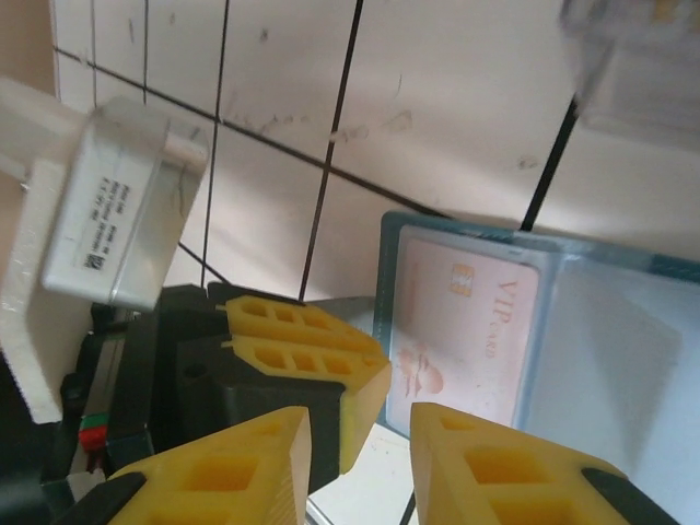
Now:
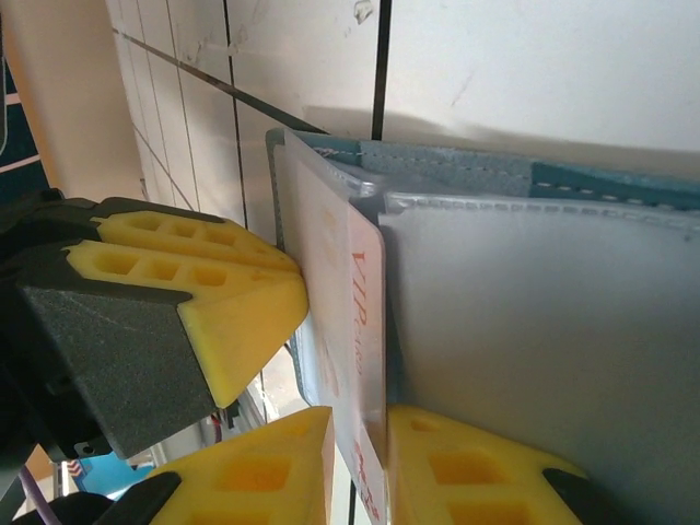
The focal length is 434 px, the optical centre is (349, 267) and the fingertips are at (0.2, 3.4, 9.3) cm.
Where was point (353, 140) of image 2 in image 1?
[505, 229]
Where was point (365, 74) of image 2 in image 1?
[520, 196]
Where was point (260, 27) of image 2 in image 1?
[392, 136]
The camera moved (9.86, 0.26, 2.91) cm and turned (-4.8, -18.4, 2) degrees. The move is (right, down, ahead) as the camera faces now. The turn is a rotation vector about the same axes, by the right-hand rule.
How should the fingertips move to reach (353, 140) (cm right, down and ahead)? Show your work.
Match in image 1: (505, 229)
Lens distortion: small
With the camera's turn undone = (505, 229) rotated by (4.8, 18.4, -2) degrees = (691, 171)
Parallax in x = 691 - 353 = 338 px
Pixels from centre = 691 - 349 = 342 px
Depth = (focal length * move right - pixels from centre * move ahead) / parallax = (434 * 9.86 - 342 * 2.91) / 338 = (4279.24 - 995.22) / 338 = 3284.02 / 338 = 9.7 cm
Right of the camera = (x - centre x) * depth / focal length = (353 - 349) * 9.7 / 434 = 0.1 cm
Down from the camera = (y - centre y) * depth / focal length = (140 - 267) * 9.7 / 434 = -2.8 cm
From the fingertips = (right, down, depth) - fingertips = (0.1, -2.8, 9.7) - (0.2, 3.4, 9.3) = (-0.1, -6.2, 0.4) cm
Between the fingers? no
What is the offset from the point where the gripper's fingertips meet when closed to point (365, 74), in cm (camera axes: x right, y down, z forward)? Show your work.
Match in image 1: (520, 196)
Lens distortion: small
With the camera's turn undone = (520, 196) rotated by (4.8, 18.4, -2) degrees = (714, 128)
Parallax in x = 714 - 365 = 349 px
Pixels from centre = 714 - 349 = 365 px
Depth = (focal length * move right - pixels from centre * move ahead) / parallax = (434 * 9.86 - 365 * 2.91) / 349 = (4279.24 - 1062.15) / 349 = 3217.09 / 349 = 9.2 cm
Right of the camera = (x - centre x) * depth / focal length = (365 - 349) * 9.2 / 434 = 0.3 cm
Down from the camera = (y - centre y) * depth / focal length = (74 - 267) * 9.2 / 434 = -4.1 cm
From the fingertips = (right, down, depth) - fingertips = (0.3, -4.1, 9.2) - (0.2, 3.4, 9.3) = (0.1, -7.5, -0.1) cm
Between the fingers? no
